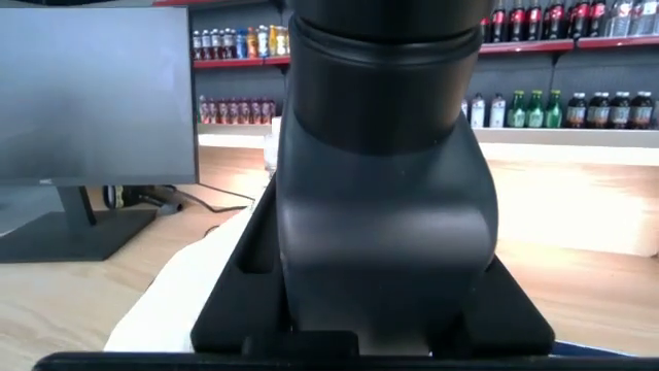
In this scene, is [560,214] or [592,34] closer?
[560,214]

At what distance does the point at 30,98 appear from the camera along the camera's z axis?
0.572 metres

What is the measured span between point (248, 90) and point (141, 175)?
1.719 meters

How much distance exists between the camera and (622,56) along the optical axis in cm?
168.4

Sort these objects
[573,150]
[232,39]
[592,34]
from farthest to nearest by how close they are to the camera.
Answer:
[232,39] → [592,34] → [573,150]

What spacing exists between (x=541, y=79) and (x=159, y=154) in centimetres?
199.2

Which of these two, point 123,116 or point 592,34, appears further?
point 592,34

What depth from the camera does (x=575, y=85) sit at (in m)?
1.789

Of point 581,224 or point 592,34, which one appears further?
point 592,34

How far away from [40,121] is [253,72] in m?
1.649

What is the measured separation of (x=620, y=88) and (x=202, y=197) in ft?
6.896

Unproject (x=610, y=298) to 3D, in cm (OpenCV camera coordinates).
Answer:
(33.8, 13.6, 40.4)

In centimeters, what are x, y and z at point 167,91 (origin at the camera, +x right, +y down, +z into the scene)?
(-26.1, -15.2, 54.5)

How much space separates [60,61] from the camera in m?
0.557

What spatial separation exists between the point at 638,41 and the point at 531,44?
42.1cm

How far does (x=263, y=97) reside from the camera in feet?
7.092

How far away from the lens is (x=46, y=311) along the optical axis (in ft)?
1.423

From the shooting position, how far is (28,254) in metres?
0.574

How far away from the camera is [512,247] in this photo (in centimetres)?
52.8

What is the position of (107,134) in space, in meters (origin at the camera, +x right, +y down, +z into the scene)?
(-0.371, -0.086, 0.565)

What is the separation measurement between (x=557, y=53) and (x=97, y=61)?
204.6 centimetres

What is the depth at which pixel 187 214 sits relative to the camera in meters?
0.701

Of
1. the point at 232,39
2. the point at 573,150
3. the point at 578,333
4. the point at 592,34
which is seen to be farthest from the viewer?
the point at 232,39
